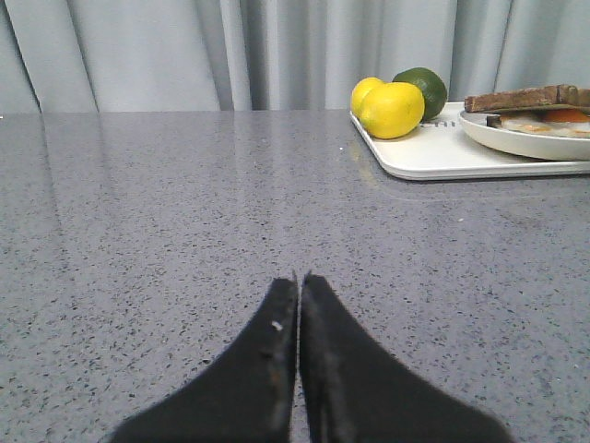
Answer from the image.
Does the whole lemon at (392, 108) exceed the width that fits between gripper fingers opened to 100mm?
nope
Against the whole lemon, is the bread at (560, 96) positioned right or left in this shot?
right
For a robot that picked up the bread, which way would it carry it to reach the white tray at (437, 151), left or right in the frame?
left
